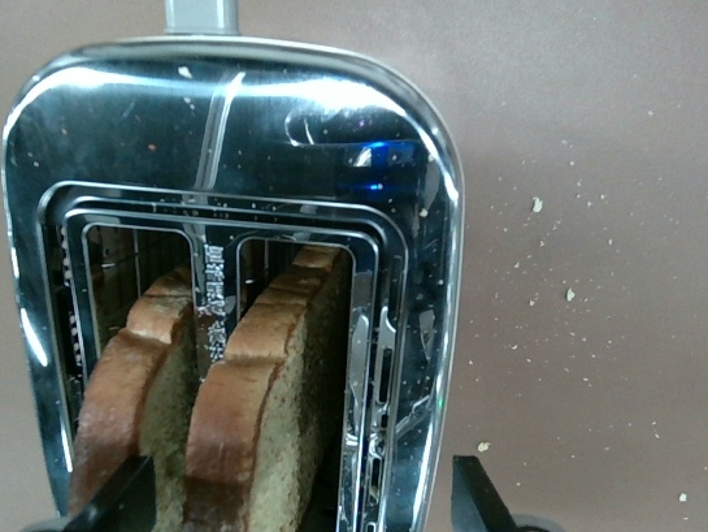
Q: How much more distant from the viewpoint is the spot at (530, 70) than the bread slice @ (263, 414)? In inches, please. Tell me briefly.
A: 6.2 in farther.
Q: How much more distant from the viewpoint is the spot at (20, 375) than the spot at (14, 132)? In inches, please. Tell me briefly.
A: 10.0 in farther.
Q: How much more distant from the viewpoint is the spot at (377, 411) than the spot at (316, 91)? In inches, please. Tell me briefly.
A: 1.2 in farther.
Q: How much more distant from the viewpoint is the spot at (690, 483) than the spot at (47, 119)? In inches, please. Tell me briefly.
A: 8.9 in farther.
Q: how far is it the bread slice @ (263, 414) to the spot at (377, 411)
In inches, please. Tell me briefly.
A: roughly 1.8 in
